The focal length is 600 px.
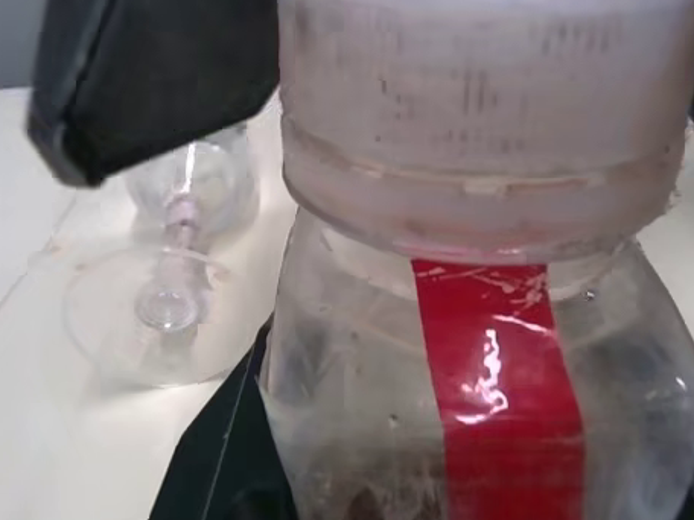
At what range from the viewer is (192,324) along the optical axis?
0.284 meters

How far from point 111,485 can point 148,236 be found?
0.501ft

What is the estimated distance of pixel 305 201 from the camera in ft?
0.201

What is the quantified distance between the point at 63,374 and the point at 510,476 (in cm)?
26.4

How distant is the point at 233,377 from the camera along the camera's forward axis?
0.075 m

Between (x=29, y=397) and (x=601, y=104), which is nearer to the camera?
(x=601, y=104)

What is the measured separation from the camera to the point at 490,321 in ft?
0.182

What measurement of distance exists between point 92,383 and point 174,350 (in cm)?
3.6

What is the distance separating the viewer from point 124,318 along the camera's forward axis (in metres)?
0.295

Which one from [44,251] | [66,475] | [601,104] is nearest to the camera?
[601,104]

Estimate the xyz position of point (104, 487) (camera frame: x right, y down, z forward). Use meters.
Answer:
(-0.088, 0.084, 0.228)

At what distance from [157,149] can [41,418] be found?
235 mm

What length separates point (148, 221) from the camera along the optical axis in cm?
35.7

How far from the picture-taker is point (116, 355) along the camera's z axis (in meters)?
0.278

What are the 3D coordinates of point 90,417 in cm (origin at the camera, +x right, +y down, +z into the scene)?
(-10.4, 6.5, 25.5)

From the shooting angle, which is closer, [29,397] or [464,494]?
[464,494]

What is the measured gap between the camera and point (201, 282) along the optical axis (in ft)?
1.000
